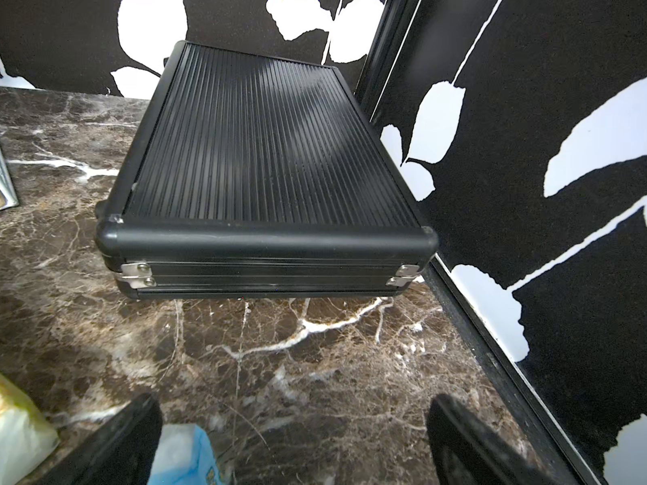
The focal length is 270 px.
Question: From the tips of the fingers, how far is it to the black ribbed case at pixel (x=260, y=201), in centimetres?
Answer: 11.1

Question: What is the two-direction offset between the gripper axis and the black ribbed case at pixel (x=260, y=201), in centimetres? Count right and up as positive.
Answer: (-2.0, 3.7)

